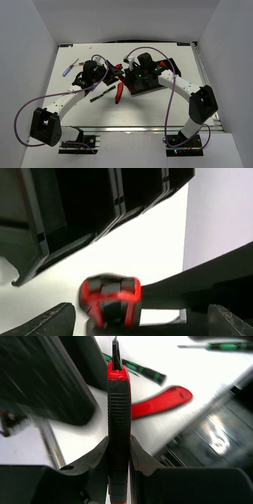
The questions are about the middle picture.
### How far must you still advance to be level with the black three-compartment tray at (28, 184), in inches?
4.5

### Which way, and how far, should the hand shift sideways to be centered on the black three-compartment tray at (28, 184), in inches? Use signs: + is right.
-3.5

